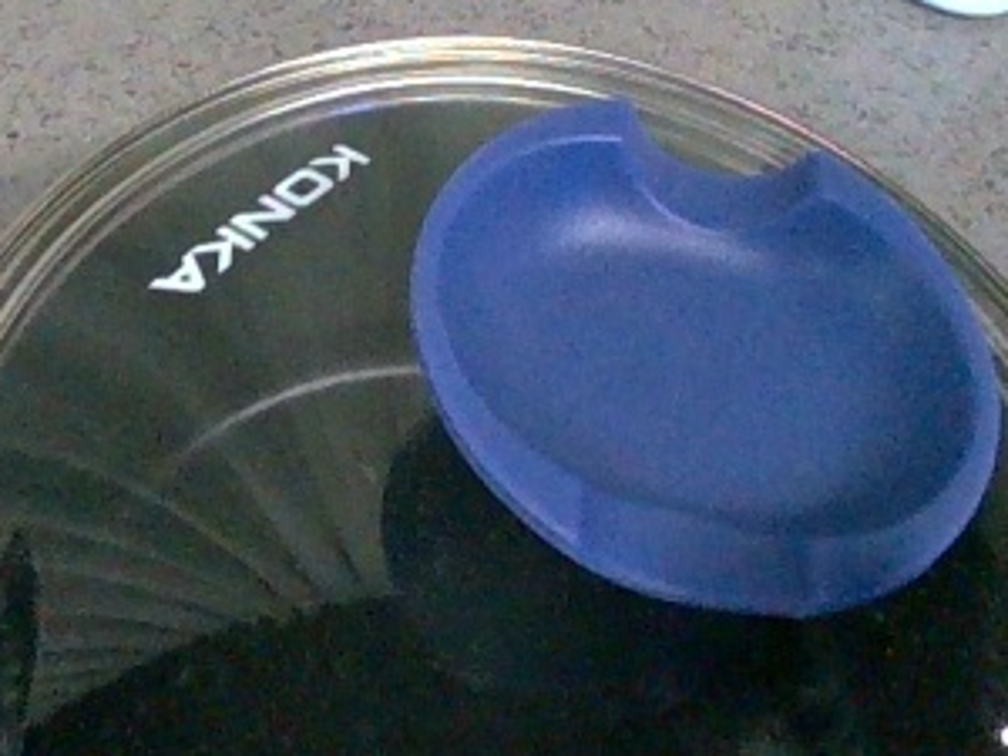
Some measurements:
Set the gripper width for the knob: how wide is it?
about 5.8 cm

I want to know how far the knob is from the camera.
about 13.8 cm

